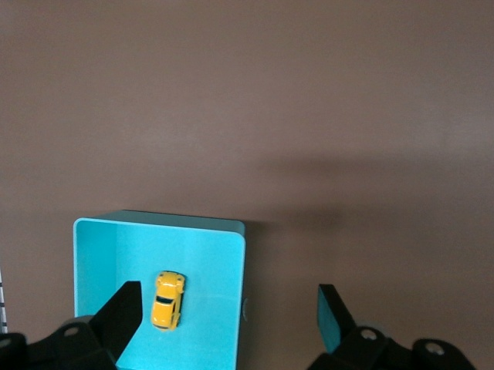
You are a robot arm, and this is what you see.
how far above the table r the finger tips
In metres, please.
The drop is 0.335m.

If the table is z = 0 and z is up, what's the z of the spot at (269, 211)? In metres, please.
Its height is 0.000m.

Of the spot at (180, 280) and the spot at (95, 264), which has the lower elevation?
It's the spot at (180, 280).

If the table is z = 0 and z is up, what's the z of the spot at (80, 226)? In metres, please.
It's 0.091m up.

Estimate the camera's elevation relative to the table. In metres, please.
The camera is at 0.489m.

